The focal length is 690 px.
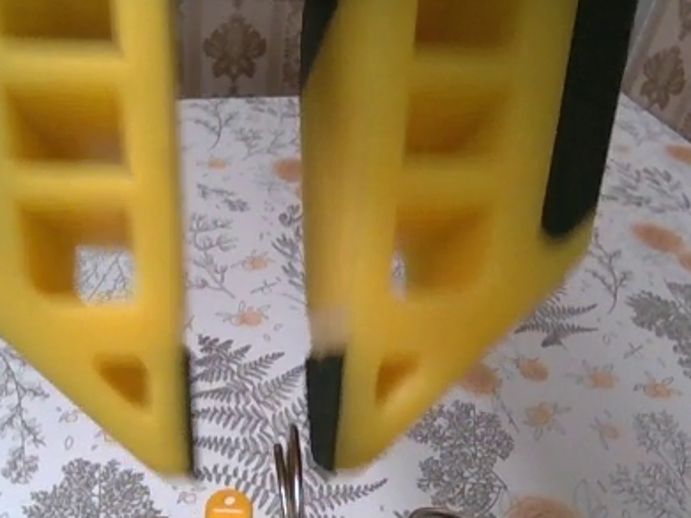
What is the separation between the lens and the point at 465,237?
0.261 ft

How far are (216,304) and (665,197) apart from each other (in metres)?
0.43

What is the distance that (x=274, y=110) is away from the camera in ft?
2.25

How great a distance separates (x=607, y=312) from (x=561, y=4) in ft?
1.53

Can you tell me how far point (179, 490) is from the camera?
1.093ft

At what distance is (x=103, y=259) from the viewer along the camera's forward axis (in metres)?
0.47

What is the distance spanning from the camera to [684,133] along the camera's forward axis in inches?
32.08

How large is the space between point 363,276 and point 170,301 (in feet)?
0.07

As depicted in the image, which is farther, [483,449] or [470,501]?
[483,449]

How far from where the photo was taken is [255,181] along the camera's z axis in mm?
577

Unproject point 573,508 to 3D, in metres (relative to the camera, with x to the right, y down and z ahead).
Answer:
(0.119, 0.130, 0.363)

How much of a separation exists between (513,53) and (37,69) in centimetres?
4.5

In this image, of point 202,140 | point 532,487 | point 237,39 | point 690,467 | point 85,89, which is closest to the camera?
point 85,89

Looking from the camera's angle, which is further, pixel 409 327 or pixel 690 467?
pixel 690 467

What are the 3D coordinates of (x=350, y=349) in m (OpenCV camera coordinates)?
(0.000, 0.010, 0.074)

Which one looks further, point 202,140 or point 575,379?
point 202,140

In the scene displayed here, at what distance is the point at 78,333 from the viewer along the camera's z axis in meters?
0.07

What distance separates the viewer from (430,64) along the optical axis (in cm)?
6.9

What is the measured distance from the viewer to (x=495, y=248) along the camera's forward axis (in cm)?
7.5

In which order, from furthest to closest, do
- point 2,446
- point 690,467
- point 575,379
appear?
1. point 575,379
2. point 690,467
3. point 2,446

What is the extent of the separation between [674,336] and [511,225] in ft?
1.54

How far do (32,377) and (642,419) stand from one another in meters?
0.36

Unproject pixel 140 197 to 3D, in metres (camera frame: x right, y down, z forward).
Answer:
(-0.020, -0.006, 0.065)
